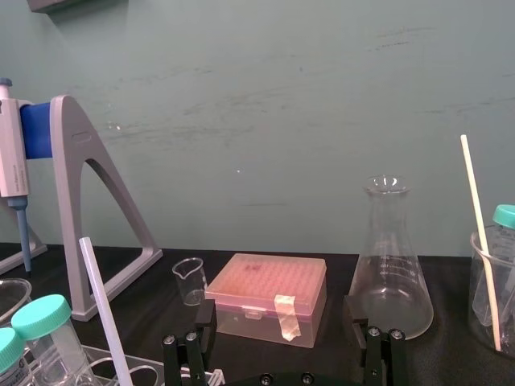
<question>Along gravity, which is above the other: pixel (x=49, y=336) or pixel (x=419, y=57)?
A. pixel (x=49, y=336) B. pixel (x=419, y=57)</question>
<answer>B. pixel (x=419, y=57)</answer>
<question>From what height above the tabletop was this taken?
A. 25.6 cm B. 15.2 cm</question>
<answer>A. 25.6 cm</answer>
